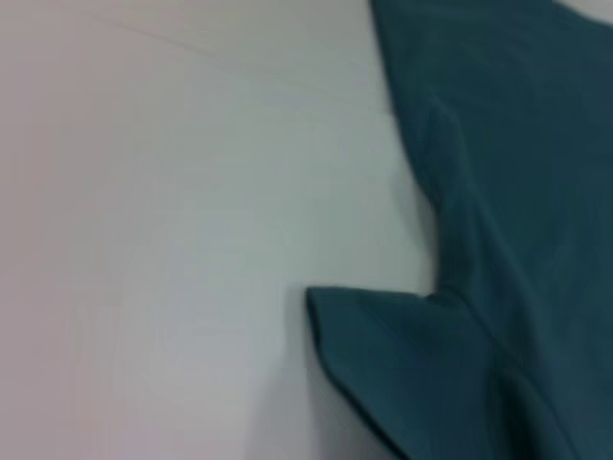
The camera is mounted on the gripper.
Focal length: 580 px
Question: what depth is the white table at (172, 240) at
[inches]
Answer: 10.2 inches

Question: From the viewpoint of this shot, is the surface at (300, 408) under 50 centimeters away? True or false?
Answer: true

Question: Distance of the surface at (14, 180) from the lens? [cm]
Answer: 24.3 centimeters

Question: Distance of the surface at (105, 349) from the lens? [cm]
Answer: 21.7 centimeters

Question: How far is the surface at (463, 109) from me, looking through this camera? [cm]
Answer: 43.6 centimeters

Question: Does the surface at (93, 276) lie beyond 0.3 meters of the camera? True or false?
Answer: false

